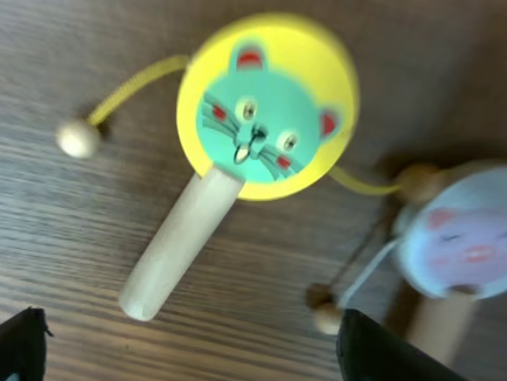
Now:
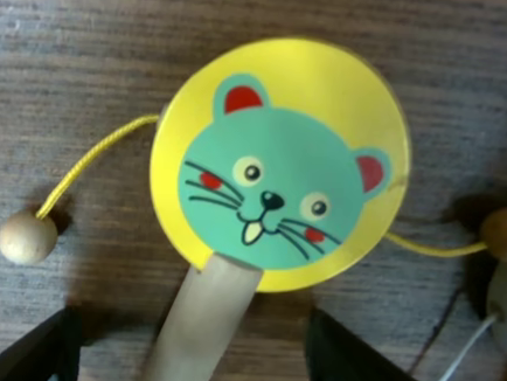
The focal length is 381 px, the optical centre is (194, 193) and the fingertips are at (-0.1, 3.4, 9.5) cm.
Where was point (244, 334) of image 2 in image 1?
[222, 235]
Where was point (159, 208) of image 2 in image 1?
[180, 128]
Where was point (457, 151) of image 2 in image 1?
[392, 117]
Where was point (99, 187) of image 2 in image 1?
[134, 108]
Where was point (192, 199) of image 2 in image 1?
[204, 125]
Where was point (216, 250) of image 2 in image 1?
[215, 163]
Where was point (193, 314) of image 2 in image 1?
[191, 206]
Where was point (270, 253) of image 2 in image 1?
[251, 171]
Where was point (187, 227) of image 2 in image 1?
[198, 144]
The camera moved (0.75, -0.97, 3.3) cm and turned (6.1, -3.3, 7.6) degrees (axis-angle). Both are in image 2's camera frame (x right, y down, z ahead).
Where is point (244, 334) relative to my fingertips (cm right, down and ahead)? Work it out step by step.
Match in image 1: (222, 235)
Lens distortion: small
Without the rotation = (222, 235) rotated by (-6.1, 3.3, -7.6) degrees = (253, 271)
Shift in y = 271 − 334 = -63 px
Pixels from centre = 271 − 193 = 78 px
Depth = (focal length × move down − pixels from centre × move ahead) ÷ shift = (381 × (-0.97) − 78 × 3.3) ÷ (-63) = (-369.57 − 257.4) ÷ (-63) = -626.97 ÷ (-63) = 10.0 cm
Right of the camera = (x − centre x) × depth ÷ focal length = (244 − 194) × 10.0 ÷ 381 = 1.3 cm
Down from the camera = (y − centre y) × depth ÷ focal length = (334 − 193) × 10.0 ÷ 381 = 3.7 cm
From the fingertips = (right, down, depth) − fingertips = (1.3, 3.7, 10.0) − (-0.1, 3.4, 9.5) = (1.4, 0.3, 0.5) cm
Between the fingers? yes
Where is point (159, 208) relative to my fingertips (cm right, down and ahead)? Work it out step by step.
Match in image 1: (180, 128)
Lens distortion: small
Without the rotation = (180, 128) rotated by (-6.1, 3.3, -7.6) degrees = (196, 170)
Shift in y = 170 − 208 = -38 px
Pixels from centre = 170 − 193 = -23 px
Depth = (focal length × move down − pixels from centre × move ahead) ÷ shift = (381 × (-0.97) − (-23) × 3.3) ÷ (-38) = (-369.57 − (-75.9)) ÷ (-38) = -293.67 ÷ (-38) = 7.7 cm
Right of the camera = (x − centre x) × depth ÷ focal length = (159 − 194) × 7.7 ÷ 381 = -0.7 cm
Down from the camera = (y − centre y) × depth ÷ focal length = (208 − 193) × 7.7 ÷ 381 = 0.3 cm
From the fingertips = (right, down, depth) − fingertips = (-0.7, 0.3, 7.7) − (-0.1, 3.4, 9.5) = (-0.6, -3.1, -1.8) cm
Between the fingers? no
